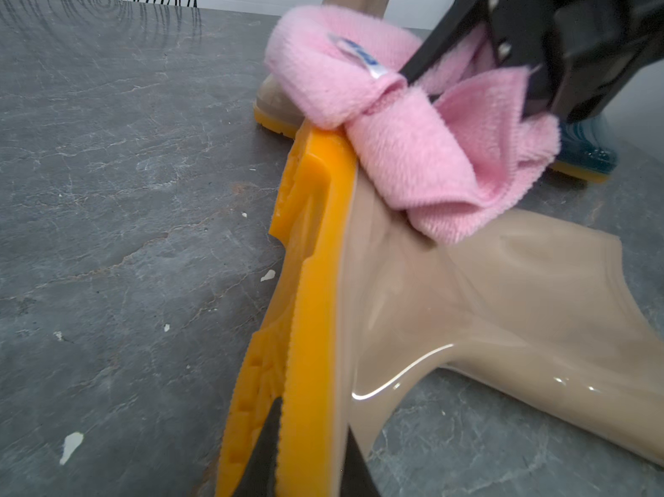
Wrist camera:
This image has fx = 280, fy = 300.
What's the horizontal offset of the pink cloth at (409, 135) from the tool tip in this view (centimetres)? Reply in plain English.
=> The left/right gap between the gripper fingers and the pink cloth at (409, 135) measures 4.7 cm to the right.
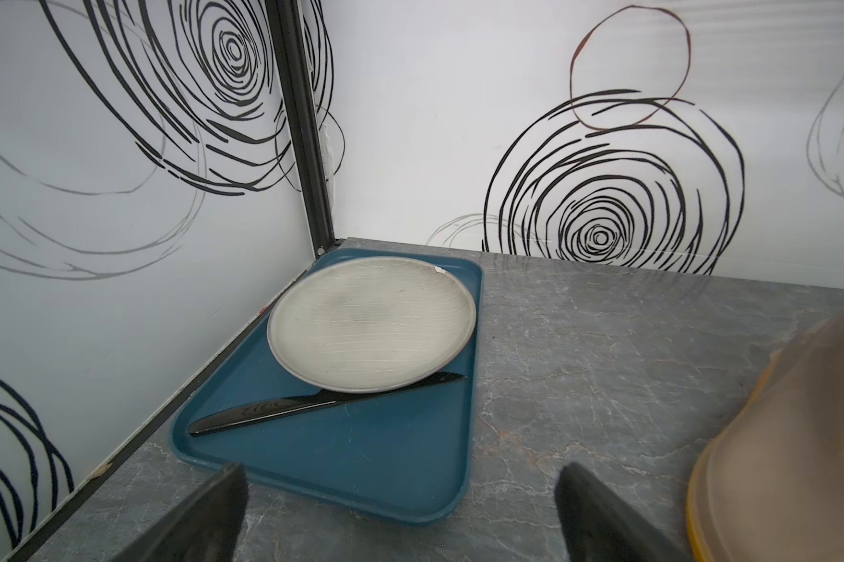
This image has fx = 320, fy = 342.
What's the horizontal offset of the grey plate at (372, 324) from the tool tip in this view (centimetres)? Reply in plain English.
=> The left/right gap between the gripper fingers and the grey plate at (372, 324) measures 3.1 cm to the left.
